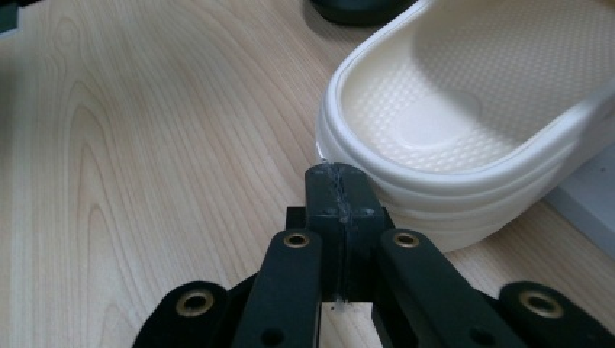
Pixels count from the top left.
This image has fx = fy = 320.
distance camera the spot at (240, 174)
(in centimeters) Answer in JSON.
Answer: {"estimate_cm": 17}
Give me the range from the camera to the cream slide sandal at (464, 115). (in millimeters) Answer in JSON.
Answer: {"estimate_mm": 127}
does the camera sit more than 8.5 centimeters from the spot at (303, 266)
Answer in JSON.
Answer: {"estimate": false}
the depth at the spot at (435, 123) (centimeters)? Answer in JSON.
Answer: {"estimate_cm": 13}
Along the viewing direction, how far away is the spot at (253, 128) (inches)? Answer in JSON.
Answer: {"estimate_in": 8}
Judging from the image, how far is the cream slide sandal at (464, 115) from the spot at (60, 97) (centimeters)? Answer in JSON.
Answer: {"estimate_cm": 27}
